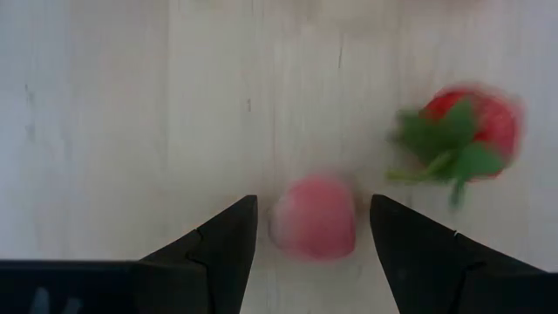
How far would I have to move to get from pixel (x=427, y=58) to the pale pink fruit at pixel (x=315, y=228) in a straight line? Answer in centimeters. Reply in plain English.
The pale pink fruit at pixel (x=315, y=228) lies at a distance from pixel (x=427, y=58) of about 7.8 cm.

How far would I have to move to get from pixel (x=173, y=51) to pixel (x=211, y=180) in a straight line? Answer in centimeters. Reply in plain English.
Pixel (x=211, y=180) lies at a distance from pixel (x=173, y=51) of about 5.6 cm.

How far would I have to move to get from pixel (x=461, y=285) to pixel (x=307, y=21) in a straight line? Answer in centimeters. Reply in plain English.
Pixel (x=307, y=21) lies at a distance from pixel (x=461, y=285) of about 10.2 cm.

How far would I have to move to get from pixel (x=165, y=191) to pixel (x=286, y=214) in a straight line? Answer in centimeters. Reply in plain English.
Pixel (x=286, y=214) lies at a distance from pixel (x=165, y=191) of about 5.1 cm.

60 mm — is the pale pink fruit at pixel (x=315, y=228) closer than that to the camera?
no

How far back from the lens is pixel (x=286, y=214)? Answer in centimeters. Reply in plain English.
Pixel (x=286, y=214) appears at a camera distance of 9.9 cm.

